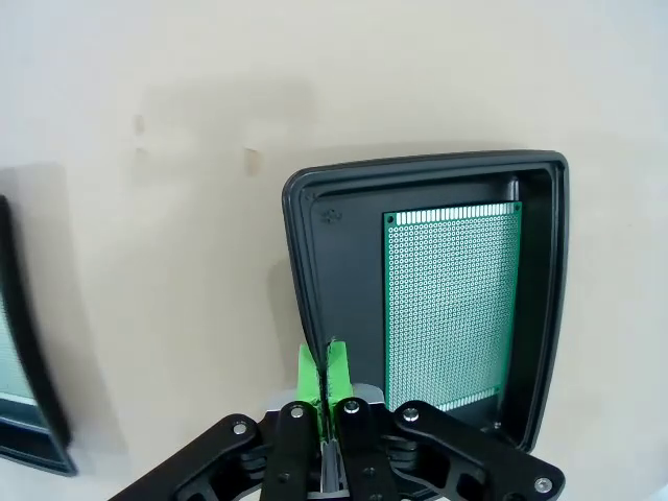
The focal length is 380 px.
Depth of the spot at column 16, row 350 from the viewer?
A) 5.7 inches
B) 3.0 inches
A)
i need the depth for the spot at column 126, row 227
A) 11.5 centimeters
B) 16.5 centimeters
B)
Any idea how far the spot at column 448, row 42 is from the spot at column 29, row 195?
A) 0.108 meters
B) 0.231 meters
B)
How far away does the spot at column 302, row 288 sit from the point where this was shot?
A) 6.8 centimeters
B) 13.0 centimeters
B)
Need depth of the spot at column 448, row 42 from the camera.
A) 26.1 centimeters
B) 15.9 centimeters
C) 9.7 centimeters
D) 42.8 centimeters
B)
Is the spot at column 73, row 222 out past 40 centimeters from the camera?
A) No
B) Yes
A)
